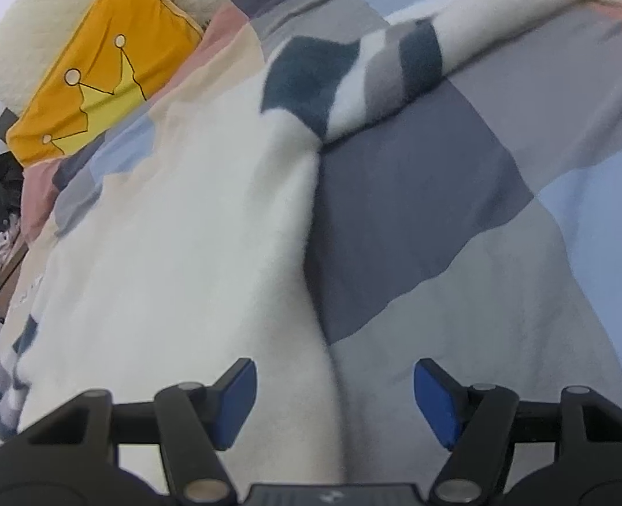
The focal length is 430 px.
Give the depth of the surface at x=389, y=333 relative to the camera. It's 206 mm away.
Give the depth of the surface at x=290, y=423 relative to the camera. The depth is 201 mm.
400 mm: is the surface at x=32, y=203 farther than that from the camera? yes
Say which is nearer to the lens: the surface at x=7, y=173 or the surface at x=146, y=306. The surface at x=146, y=306.
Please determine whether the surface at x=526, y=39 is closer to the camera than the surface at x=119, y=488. no
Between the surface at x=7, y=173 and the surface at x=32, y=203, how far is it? They're about 410 mm apart.
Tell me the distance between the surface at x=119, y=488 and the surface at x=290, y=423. My estimate is 158 mm.
